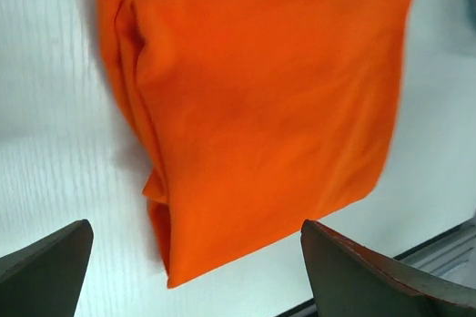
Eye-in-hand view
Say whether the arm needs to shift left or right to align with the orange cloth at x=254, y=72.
right
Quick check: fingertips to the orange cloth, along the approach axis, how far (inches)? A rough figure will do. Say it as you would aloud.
five inches
